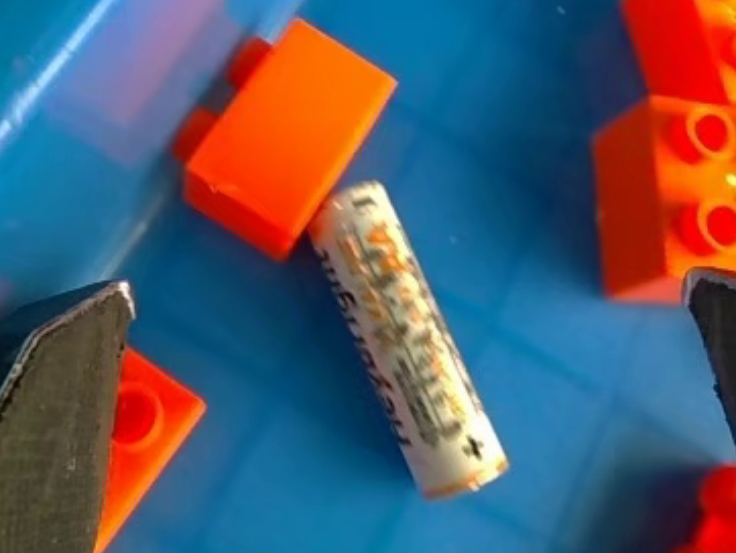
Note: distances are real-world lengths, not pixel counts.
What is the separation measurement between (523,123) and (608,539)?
7.4cm

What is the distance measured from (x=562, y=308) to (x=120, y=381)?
2.99 inches

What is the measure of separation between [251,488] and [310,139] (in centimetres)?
5.3

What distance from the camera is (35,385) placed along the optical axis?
7.1cm

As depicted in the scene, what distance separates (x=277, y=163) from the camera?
11.9 cm

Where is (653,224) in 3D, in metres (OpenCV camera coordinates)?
(0.048, -0.009, 0.135)

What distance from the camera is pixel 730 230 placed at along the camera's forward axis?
134mm

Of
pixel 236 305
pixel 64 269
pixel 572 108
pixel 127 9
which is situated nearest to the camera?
pixel 127 9

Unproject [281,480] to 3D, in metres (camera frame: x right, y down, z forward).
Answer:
(-0.013, 0.031, 0.121)

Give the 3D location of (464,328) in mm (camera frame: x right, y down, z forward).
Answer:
(16, 9, 136)

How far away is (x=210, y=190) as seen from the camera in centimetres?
11.8

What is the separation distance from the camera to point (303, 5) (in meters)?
0.142

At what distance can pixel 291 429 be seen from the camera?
0.124m

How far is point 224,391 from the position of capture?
0.400ft

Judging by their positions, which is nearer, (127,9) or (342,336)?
(127,9)

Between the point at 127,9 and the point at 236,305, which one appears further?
the point at 236,305

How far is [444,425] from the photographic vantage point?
4.76 inches

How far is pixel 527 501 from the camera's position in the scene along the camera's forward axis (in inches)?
5.20

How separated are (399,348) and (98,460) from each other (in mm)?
50

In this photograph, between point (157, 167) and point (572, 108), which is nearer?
point (157, 167)

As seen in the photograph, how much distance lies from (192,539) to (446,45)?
3.77 inches

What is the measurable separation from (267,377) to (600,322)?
0.060 m

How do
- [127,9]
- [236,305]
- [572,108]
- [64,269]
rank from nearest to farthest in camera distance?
[127,9], [64,269], [236,305], [572,108]
